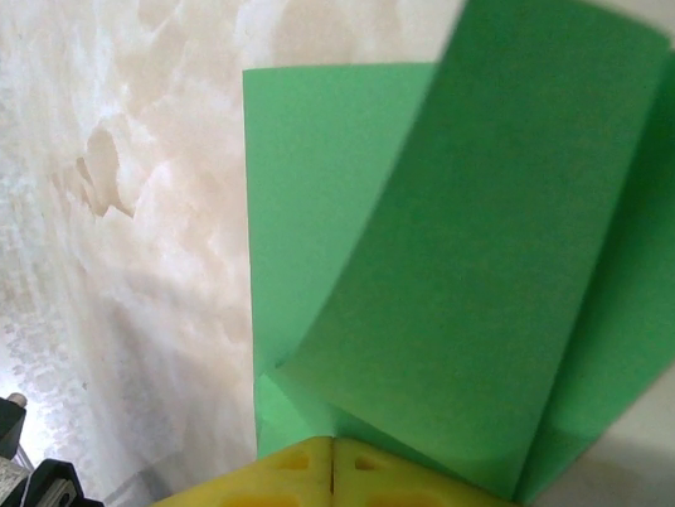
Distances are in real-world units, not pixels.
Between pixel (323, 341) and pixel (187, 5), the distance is seven centimetres.
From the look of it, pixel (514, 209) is five centimetres from the camera.
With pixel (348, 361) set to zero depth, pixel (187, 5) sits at two centimetres.
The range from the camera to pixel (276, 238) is nine centimetres.
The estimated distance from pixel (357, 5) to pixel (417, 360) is five centimetres.
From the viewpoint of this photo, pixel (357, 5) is seven centimetres away.
